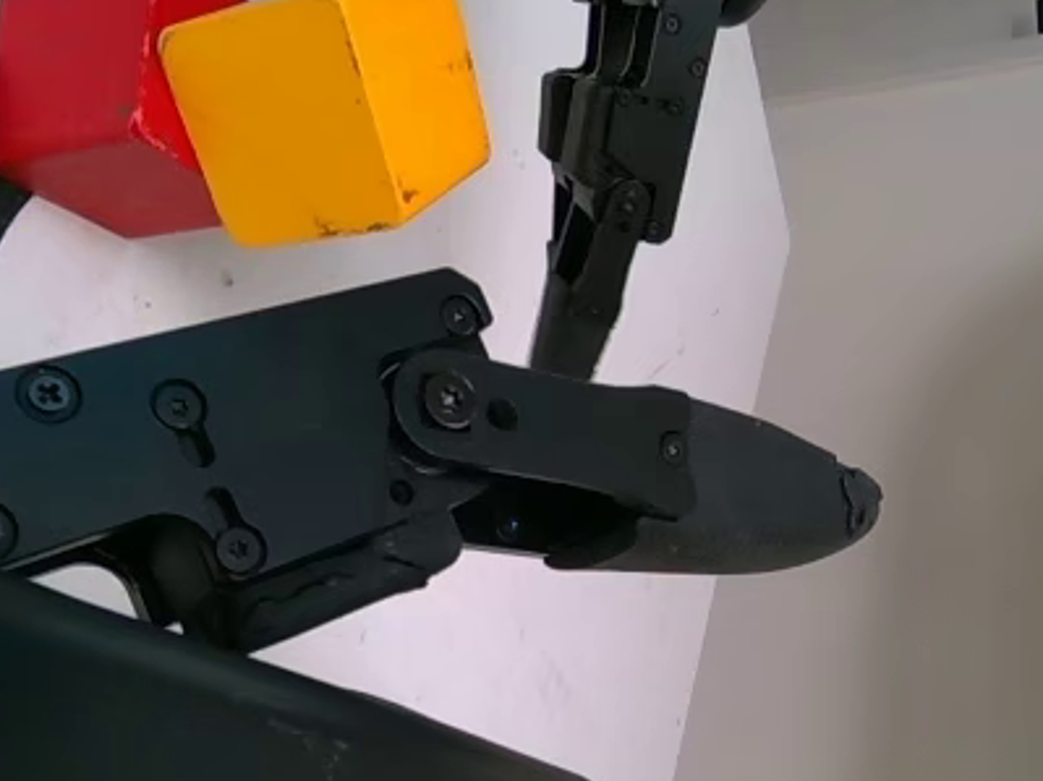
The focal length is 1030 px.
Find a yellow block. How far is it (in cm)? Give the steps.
Location: (333, 113)
Opposite edges: (193, 145), (473, 78)
Size in the image = √((473 − 193)² + (145 − 78)²) = 288 px
Actual size ≈ 6.4 cm
Distance = focal length × actual size ÷ size in the image = 1030 × 6.4 ÷ 288 = 22.9 cm
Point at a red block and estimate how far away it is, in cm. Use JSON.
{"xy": [82, 126], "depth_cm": 21.8}
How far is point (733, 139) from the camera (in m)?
0.843
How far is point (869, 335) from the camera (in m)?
0.935
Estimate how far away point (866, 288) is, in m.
0.972
